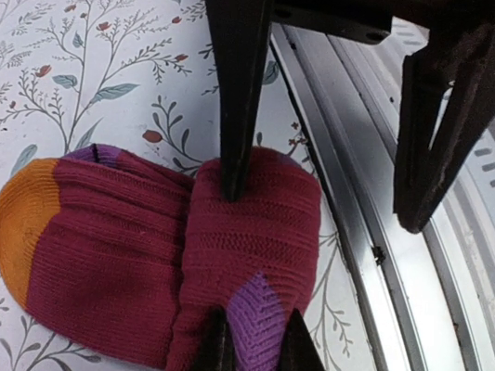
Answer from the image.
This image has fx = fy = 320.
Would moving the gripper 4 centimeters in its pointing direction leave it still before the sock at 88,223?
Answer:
no
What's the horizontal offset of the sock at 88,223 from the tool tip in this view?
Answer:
left: 6.5 centimeters
